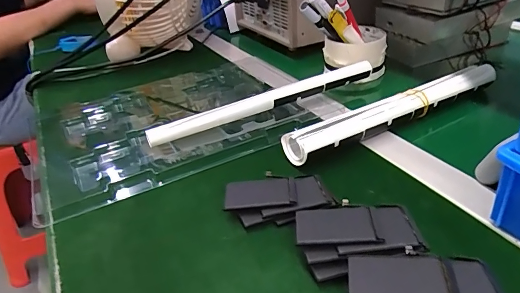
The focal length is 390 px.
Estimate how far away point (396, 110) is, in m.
0.409
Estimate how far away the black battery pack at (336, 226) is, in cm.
27.6
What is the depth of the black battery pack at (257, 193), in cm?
32.4
